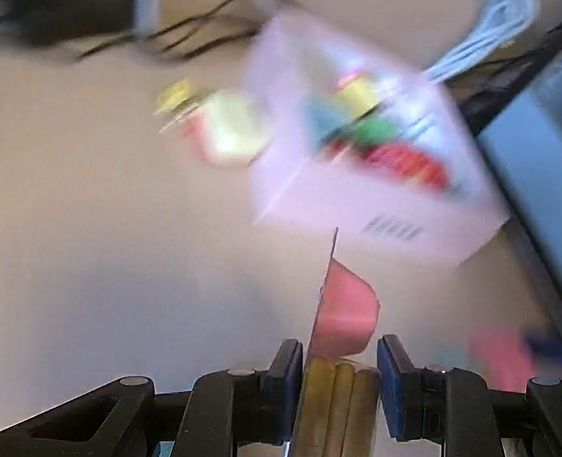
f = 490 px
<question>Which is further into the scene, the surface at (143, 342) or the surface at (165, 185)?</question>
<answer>the surface at (165, 185)</answer>
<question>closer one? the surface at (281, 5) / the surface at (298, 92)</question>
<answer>the surface at (298, 92)</answer>
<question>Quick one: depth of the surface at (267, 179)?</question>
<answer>13.6 inches</answer>
